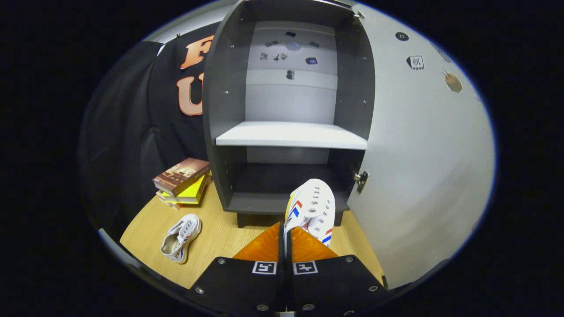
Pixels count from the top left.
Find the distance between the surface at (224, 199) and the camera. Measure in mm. 328 mm from the camera.
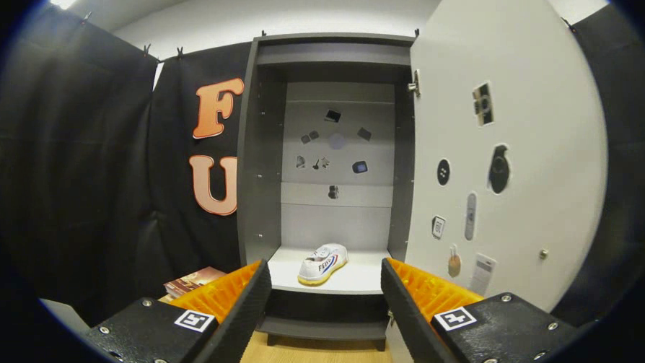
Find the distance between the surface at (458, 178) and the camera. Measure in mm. 272 mm from the camera.
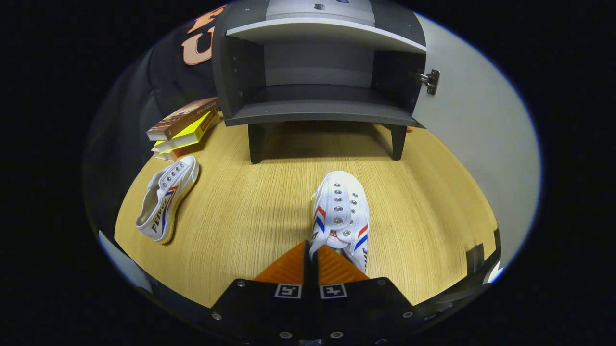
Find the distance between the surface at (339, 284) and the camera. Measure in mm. 67 mm from the camera.
